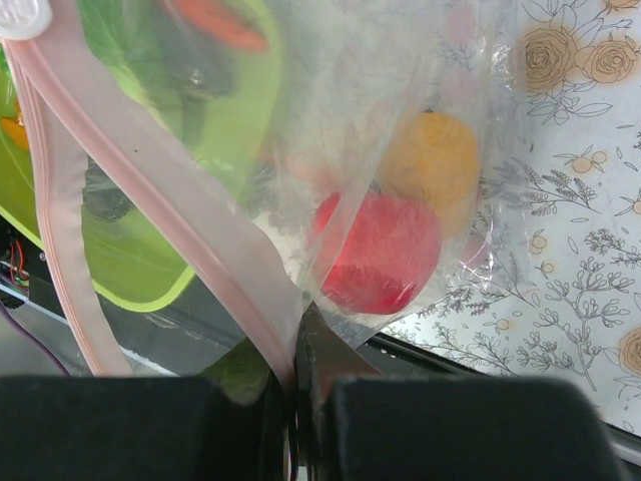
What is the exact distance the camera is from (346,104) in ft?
1.13

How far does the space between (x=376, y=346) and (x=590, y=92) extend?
9.77 inches

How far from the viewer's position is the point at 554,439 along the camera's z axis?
31 millimetres

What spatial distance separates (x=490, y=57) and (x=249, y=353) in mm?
303

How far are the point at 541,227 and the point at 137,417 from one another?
0.34m

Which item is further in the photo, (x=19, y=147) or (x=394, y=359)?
(x=19, y=147)

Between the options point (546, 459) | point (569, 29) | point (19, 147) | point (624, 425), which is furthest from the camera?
point (19, 147)

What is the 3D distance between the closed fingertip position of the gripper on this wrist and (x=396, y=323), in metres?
0.24

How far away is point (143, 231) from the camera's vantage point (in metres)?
0.43

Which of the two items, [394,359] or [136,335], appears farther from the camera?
[136,335]

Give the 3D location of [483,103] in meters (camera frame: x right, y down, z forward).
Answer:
(0.118, -0.099, 0.321)

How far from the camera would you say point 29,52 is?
74 millimetres

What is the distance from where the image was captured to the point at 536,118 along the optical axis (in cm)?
31.3

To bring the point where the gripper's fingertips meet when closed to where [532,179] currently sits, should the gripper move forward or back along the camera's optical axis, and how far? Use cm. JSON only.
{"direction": "forward", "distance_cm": 17.2}

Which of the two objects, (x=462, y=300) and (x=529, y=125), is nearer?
(x=529, y=125)

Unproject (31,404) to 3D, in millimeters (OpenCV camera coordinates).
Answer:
(-22, 12, 31)

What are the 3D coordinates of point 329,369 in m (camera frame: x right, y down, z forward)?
(0.001, 0.024, 0.081)

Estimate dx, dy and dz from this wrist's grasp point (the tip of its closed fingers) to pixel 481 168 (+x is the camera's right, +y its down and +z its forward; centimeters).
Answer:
(12.7, -7.3, 17.7)

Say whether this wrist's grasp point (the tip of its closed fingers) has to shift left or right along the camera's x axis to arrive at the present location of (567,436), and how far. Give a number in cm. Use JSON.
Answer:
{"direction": "right", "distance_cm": 2.7}

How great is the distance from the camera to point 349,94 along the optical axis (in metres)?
0.34

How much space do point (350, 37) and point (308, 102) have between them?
0.189ft

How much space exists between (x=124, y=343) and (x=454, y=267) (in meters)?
0.36

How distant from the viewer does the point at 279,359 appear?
8.7 centimetres

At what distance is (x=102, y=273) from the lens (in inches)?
15.13

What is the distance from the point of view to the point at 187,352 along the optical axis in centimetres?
44.9

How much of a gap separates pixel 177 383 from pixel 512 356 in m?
0.36

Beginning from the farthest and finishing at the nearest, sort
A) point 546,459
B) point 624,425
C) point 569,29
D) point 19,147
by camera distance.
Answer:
1. point 19,147
2. point 624,425
3. point 569,29
4. point 546,459
